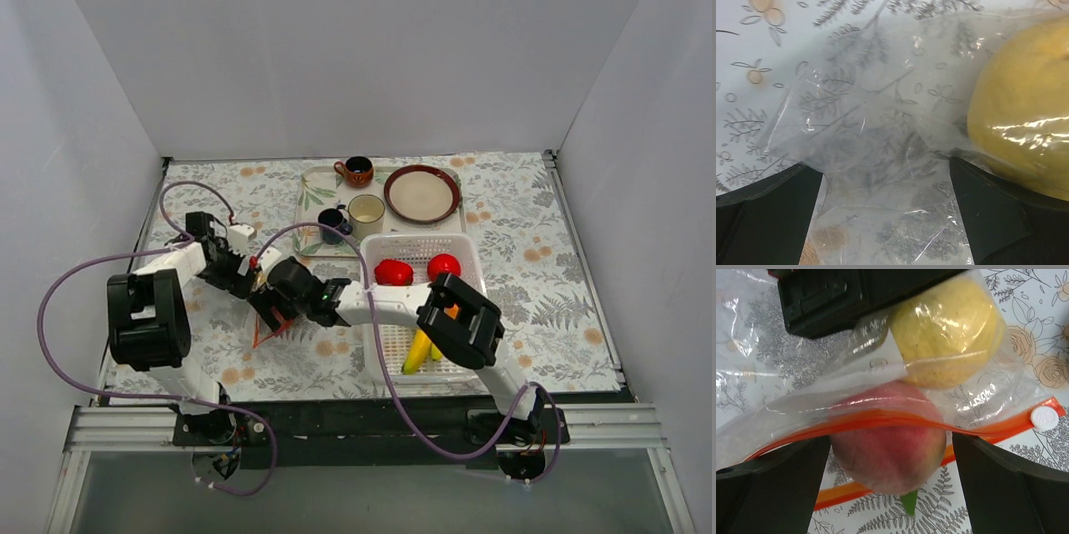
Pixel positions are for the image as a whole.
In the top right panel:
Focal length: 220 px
The off-center distance of the lemon at (1019, 110) from the gripper centerline is 5.7 centimetres right.
